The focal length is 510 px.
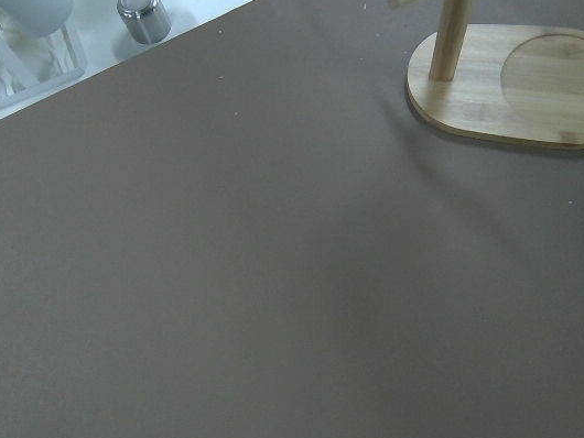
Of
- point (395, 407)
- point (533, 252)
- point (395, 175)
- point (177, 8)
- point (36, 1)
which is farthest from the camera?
point (177, 8)

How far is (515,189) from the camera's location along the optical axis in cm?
45.7

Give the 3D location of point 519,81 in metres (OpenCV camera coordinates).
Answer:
(0.222, -0.134, 0.492)

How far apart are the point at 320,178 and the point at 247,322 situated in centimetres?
14.9

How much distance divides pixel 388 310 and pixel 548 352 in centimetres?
13.0

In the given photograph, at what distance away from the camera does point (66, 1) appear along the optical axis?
623mm

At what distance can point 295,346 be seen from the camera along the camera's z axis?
42.6cm

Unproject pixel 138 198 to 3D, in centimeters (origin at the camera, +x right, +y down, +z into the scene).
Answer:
(-14.7, -2.0, 49.9)

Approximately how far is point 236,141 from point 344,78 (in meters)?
0.129

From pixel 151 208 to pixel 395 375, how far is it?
26.9 centimetres

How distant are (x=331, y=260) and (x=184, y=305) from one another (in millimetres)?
134

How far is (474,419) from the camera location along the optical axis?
388mm

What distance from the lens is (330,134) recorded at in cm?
50.2

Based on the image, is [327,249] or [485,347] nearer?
[485,347]

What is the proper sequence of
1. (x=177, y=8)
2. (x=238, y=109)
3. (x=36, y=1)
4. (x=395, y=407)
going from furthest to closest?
(x=177, y=8), (x=36, y=1), (x=238, y=109), (x=395, y=407)

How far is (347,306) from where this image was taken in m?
0.434

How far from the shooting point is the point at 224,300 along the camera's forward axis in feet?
1.472

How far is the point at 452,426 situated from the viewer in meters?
0.389

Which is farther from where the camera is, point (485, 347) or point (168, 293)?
point (168, 293)

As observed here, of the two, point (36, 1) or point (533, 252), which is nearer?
point (533, 252)

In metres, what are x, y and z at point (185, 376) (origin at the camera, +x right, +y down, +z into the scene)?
(-0.088, 0.131, 0.428)

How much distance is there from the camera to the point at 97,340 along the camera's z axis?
0.449 meters

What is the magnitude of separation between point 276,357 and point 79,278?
0.195m
